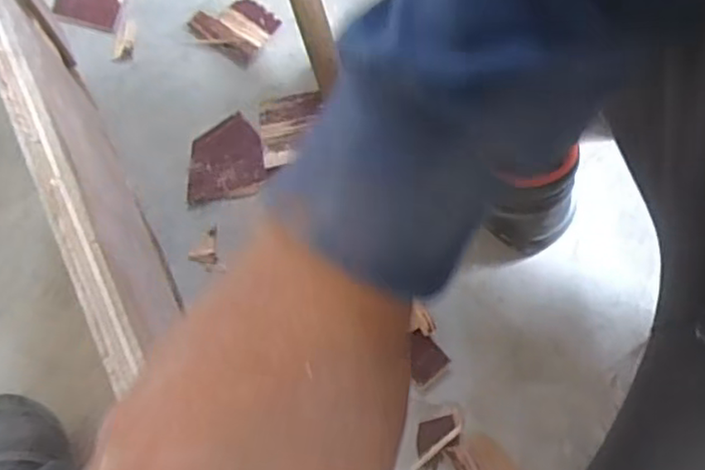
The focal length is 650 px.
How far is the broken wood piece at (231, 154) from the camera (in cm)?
67.4
